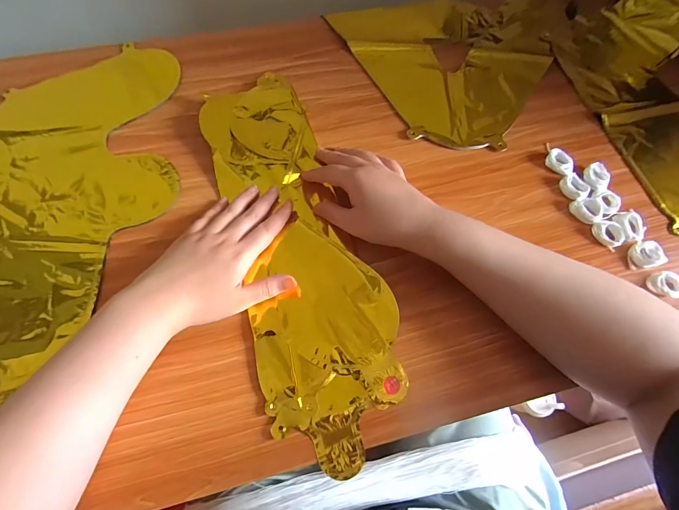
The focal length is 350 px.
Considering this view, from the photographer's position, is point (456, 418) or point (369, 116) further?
point (369, 116)

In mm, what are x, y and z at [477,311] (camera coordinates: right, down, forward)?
(134, 55, 333)

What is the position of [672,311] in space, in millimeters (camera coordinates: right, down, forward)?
(267, 45, 277)

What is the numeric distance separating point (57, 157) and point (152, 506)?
0.375 metres

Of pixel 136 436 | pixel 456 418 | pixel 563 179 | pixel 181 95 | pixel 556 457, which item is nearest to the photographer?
pixel 136 436

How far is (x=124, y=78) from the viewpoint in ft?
1.457

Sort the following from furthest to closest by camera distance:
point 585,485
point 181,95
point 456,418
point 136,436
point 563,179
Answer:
point 585,485
point 181,95
point 563,179
point 456,418
point 136,436

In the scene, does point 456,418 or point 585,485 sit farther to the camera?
point 585,485

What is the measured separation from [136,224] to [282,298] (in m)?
0.180

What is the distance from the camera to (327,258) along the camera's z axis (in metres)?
0.351

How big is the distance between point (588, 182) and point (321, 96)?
0.334 meters

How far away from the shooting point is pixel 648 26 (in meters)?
0.509

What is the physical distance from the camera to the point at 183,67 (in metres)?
0.453

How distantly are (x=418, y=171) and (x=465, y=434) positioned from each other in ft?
1.179

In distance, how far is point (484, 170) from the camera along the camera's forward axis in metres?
0.403

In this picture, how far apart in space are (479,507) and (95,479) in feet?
1.382

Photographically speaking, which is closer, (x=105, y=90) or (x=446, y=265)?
(x=446, y=265)

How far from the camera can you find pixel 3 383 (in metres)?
0.298

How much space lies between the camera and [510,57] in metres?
0.477

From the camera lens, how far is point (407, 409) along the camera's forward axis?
0.359 metres

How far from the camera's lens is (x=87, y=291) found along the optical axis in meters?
0.337

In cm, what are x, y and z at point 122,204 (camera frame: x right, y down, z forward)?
(-23.5, -5.5, 37.3)
